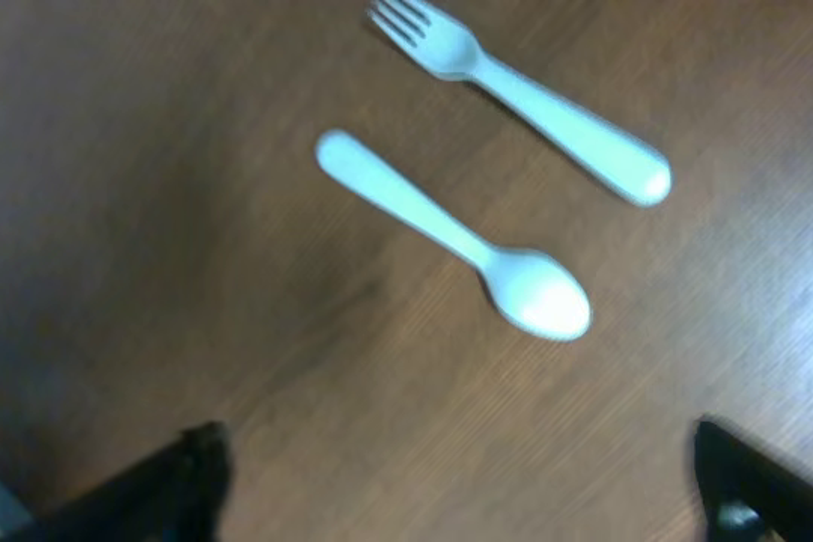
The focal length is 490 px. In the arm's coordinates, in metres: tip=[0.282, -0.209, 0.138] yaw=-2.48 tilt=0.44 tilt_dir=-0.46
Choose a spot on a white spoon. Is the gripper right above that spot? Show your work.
White spoon: at (536, 292)
Spot straight below the gripper: (508, 330)
Gap right in the image: about 0.013 m
Gap up in the image: about 0.019 m
Image right, in the arm's axes = (cos(yaw), sin(yaw)) = (cos(-2.48), sin(-2.48)) = (-0.789, -0.614)
Image up, in the arm's axes = (-sin(yaw), cos(yaw)) = (0.614, -0.789)
Move = gap right * image right + gap up * image up = 0.013 * (-0.789, -0.614) + 0.019 * (0.614, -0.789) = (0.001, -0.023) m
Target = tip + move = (0.282, -0.209) + (0.001, -0.023) = (0.283, -0.232) m
Distance to move = sqrt(0.001^2 + (-0.023)^2) = 0.023 m
Lined up (within 0.02 m)? 0.023 >= 0.02, so no
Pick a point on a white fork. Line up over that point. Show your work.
White fork: at (437, 39)
Spot straight below the gripper: (508, 330)
Gap right in the image: about -0.035 m
Gap up in the image: about 0.139 m
Image right, in the arm's axes = (cos(yaw), sin(yaw)) = (cos(-2.48), sin(-2.48)) = (-0.789, -0.614)
Image up, in the arm's axes = (-sin(yaw), cos(yaw)) = (0.614, -0.789)
Move = gap right * image right + gap up * image up = -0.035 * (-0.789, -0.614) + 0.139 * (0.614, -0.789) = (0.113, -0.088) m
Target = tip + move = (0.282, -0.209) + (0.113, -0.088) = (0.395, -0.297) m
Distance to move = sqrt(0.113^2 + (-0.088)^2) = 0.143 m
Already lined up (within 0.02 m)? 0.143 >= 0.02, so no
